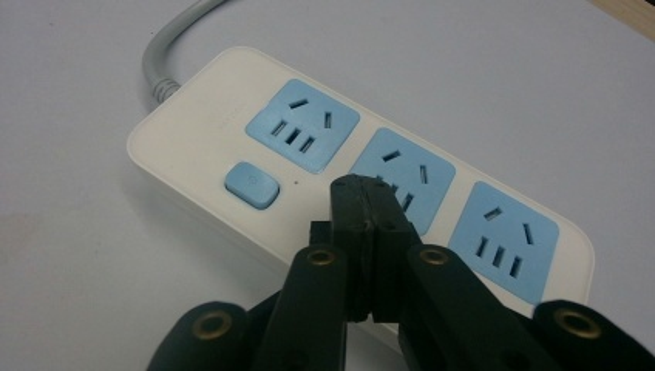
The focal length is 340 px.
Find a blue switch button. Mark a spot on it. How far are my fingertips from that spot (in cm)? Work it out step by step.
Where the fingertips would meet: at (353, 204), depth ≈ 11.2 cm
Blue switch button: at (252, 186), depth ≈ 11.4 cm
Forward = object depth - fingertip depth = 11.4 - 11.2 = 0.2 cm
Right of the fingertips ≈ -3.4 cm
Down from the fingertips ≈ -0.6 cm
Straight-line distance = √(forward² + right² + down²) = √(0.2² + (-3.4)² + (-0.6)²) = 3.5 cm
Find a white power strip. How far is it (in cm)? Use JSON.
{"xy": [193, 99], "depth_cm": 13.0}
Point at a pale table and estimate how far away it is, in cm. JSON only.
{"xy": [70, 294], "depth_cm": 12.0}
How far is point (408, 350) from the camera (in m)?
0.070
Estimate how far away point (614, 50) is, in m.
0.220
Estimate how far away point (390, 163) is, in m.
0.126
